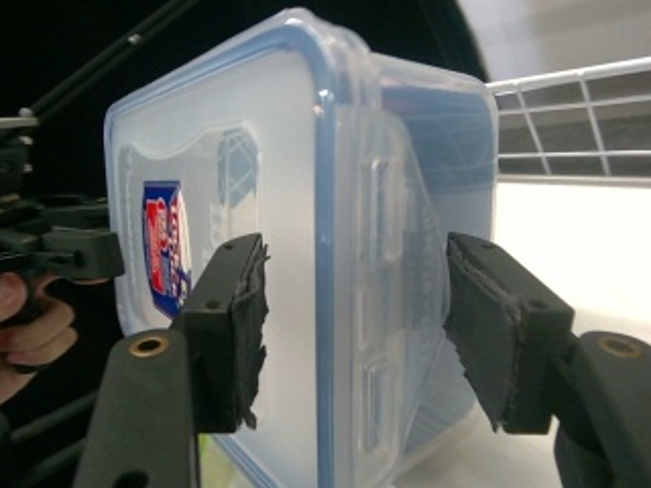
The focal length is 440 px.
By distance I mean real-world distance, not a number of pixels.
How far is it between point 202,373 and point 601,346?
0.06 meters

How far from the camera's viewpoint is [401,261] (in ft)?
0.33

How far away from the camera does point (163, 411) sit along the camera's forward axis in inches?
2.09

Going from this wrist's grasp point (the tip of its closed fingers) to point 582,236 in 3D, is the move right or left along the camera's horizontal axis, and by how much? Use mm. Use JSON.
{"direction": "right", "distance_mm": 240}

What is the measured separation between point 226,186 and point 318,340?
80 millimetres

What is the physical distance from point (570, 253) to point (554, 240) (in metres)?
0.02

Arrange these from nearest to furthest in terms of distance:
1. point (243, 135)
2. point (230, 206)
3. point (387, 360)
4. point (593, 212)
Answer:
point (387, 360) → point (243, 135) → point (230, 206) → point (593, 212)

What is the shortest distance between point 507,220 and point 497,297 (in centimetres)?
44.7

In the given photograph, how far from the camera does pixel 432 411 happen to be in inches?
5.97

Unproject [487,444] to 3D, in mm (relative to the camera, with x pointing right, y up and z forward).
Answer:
(118, -147, 324)

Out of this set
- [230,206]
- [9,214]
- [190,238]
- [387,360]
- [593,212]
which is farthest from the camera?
[593,212]

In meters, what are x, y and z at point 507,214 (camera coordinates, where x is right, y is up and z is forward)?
(0.203, 0.033, 0.498)

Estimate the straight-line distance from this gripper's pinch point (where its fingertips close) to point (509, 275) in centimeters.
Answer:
4.0

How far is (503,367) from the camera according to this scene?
78 mm

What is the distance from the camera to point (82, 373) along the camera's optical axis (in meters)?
1.16

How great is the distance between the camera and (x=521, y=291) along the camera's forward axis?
7.8cm

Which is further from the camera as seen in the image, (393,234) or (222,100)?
(222,100)

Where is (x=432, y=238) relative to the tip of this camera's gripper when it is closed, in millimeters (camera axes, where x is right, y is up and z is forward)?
(21, 8, 2)

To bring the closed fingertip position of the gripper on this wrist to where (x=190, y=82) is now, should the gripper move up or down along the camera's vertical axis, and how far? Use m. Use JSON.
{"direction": "up", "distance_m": 0.067}

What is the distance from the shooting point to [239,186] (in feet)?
0.47

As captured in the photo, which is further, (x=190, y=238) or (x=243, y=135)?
(x=190, y=238)

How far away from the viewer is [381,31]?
1.24 m

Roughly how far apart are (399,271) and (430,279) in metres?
0.02

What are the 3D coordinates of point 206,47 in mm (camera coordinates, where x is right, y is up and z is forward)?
(-332, 548, 1220)

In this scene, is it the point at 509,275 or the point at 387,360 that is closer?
the point at 509,275

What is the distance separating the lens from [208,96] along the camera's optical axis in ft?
0.50

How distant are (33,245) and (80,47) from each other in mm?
1057
